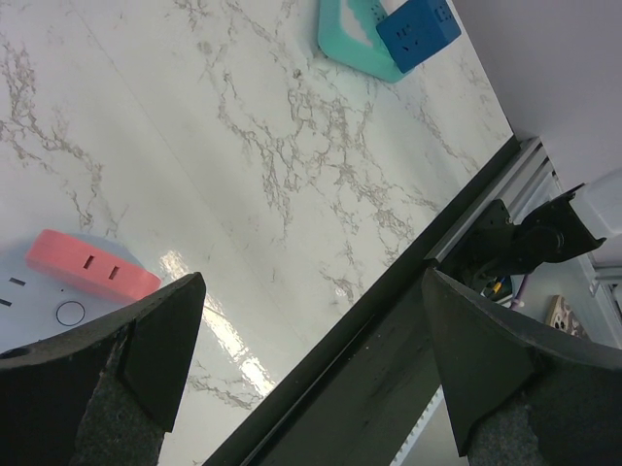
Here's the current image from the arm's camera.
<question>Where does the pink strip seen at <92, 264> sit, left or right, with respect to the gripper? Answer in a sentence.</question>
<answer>In this image, the pink strip seen at <92, 264> sits on the gripper's left.</answer>
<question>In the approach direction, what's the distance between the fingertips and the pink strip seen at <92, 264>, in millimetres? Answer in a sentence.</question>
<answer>The gripper's remaining advance to be level with the pink strip seen at <92, 264> is 29mm.</answer>
